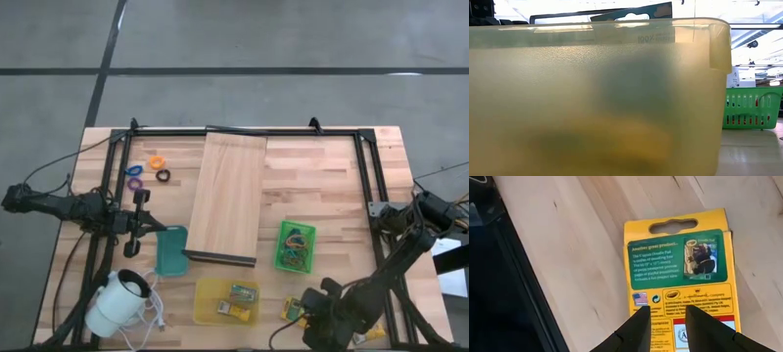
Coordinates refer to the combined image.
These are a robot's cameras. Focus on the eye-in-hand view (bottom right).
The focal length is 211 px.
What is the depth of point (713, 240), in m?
0.138
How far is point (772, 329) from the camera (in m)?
0.136
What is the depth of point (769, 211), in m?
0.136
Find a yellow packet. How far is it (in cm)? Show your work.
Position in the image: (682, 289)
Endpoints: (628, 305), (737, 294)
Span in pixels = √((737 − 628)² + (305 − 294)²) = 110 px
Actual span ≈ 7.4 cm
Depth = focal length × actual span / span in pixels = 211 × 7.4 / 110 = 14.2 cm
